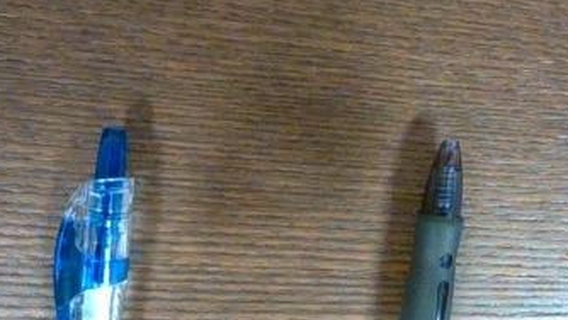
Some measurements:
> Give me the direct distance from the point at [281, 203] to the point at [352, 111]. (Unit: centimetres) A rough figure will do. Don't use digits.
three centimetres
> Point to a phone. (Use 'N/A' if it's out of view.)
N/A
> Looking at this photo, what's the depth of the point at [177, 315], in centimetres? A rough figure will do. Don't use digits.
thirteen centimetres
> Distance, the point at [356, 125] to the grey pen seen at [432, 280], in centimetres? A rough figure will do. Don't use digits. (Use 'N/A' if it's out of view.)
four centimetres
